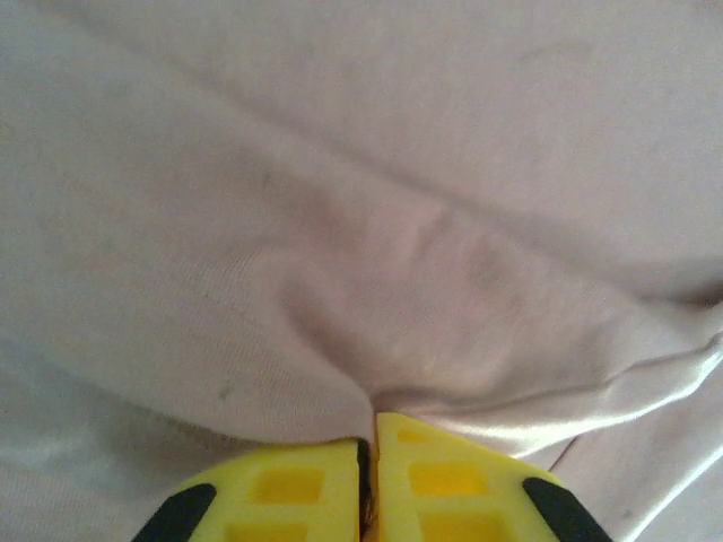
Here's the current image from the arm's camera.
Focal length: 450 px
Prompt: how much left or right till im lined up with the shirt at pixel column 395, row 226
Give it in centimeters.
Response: Right 0.6cm

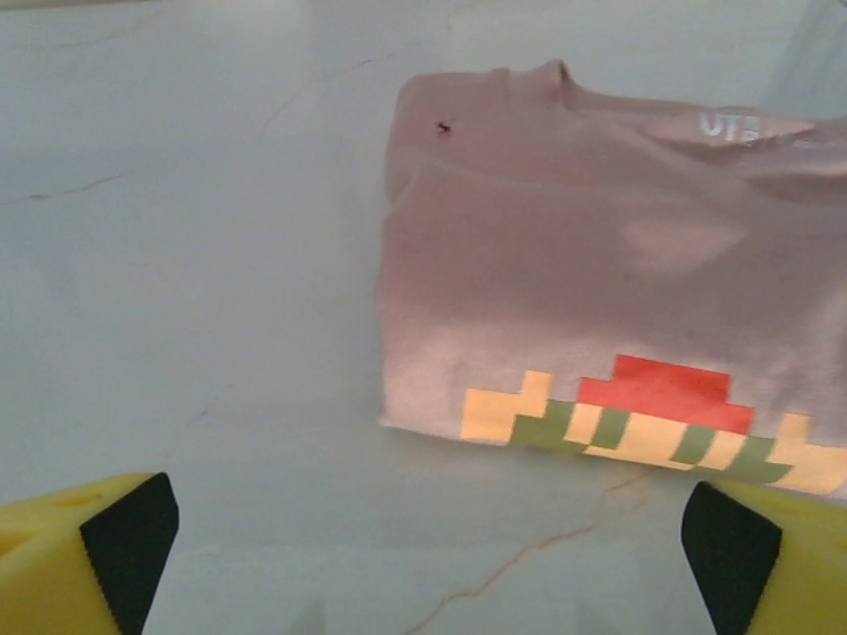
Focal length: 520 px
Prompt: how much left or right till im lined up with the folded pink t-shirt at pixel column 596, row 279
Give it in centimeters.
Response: Right 4.5cm

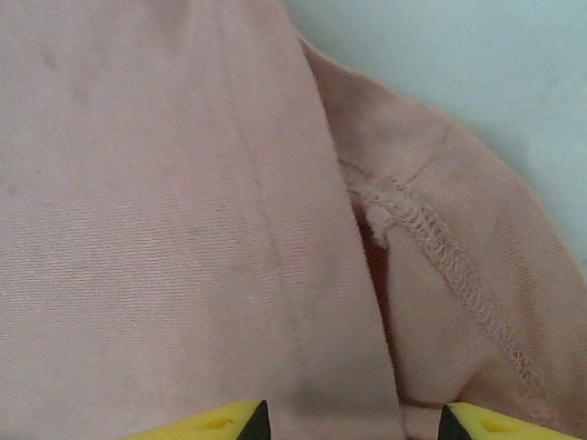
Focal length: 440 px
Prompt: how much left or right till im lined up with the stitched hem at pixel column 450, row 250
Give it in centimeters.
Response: Right 2.0cm

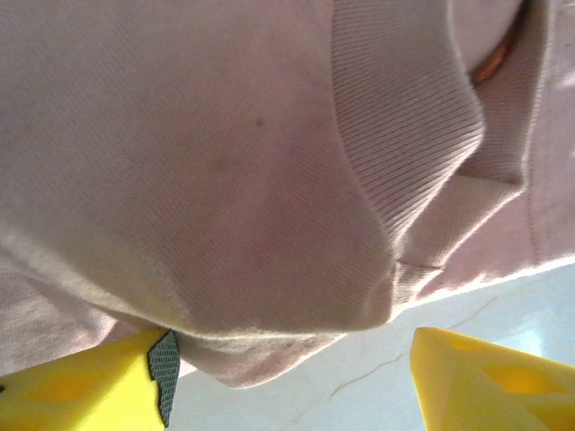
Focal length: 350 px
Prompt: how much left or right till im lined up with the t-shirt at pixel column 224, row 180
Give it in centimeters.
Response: Left 2.0cm

